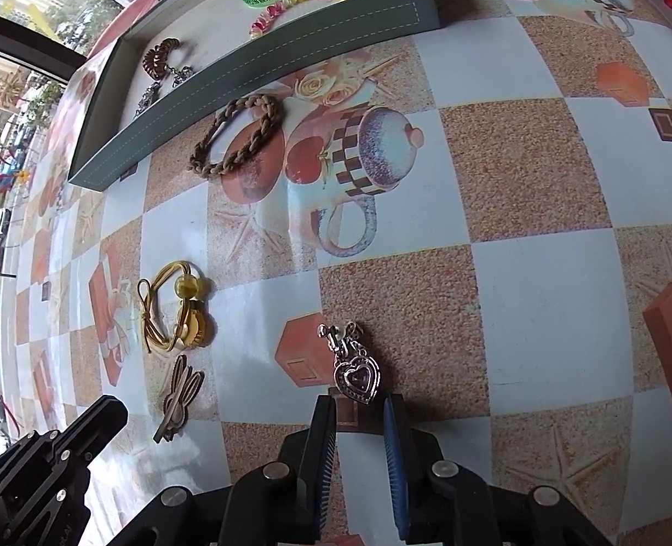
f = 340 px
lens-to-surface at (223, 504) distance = 6.4 cm
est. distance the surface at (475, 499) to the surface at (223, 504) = 5.9 cm
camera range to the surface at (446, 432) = 11.4 cm
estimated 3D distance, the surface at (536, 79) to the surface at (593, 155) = 4.7 cm
